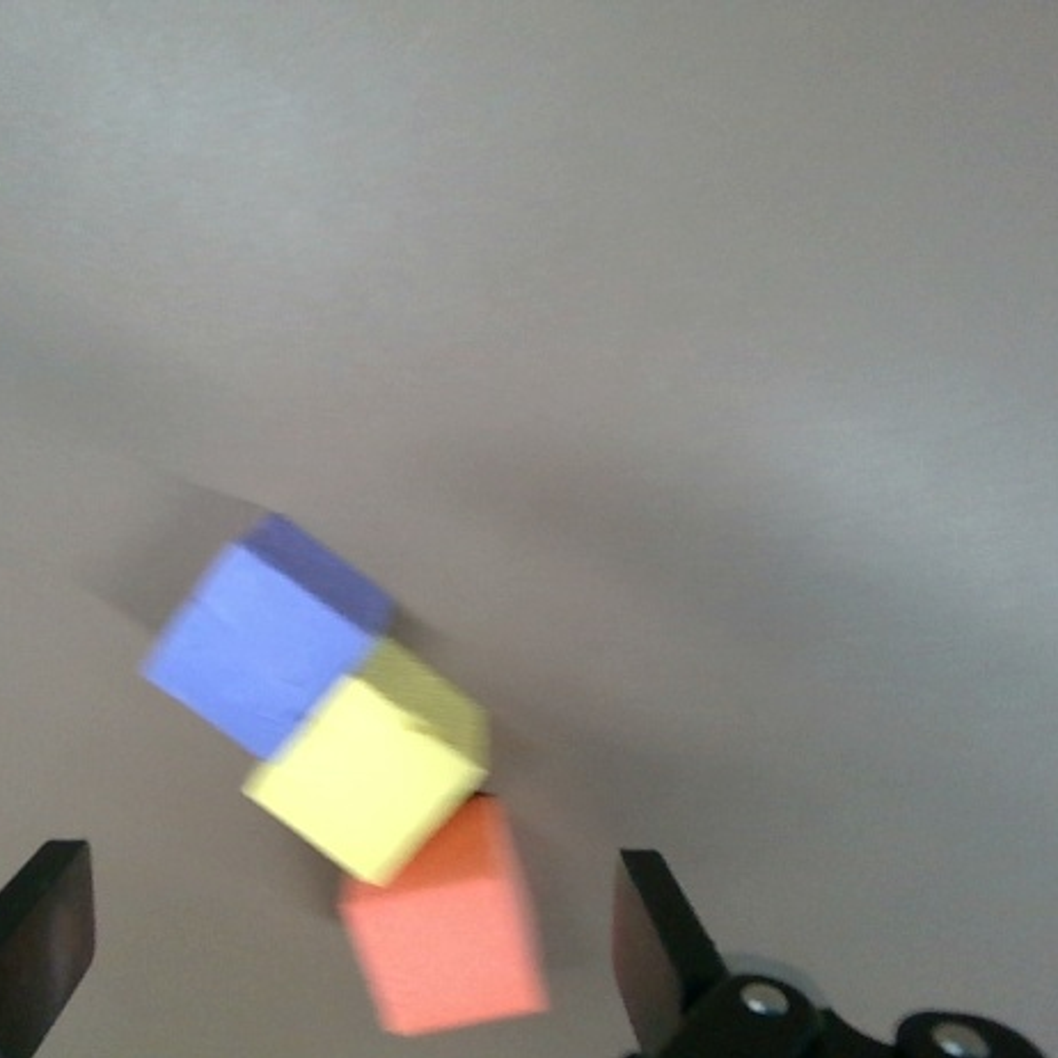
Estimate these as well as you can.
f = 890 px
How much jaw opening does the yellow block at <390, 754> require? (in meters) 0.082 meters
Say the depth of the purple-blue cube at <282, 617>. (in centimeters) 30.9 centimeters
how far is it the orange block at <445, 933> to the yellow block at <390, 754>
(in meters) 0.077 meters
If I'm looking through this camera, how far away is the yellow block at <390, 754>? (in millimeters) 319 millimeters
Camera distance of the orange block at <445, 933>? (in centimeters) 33.6 centimeters
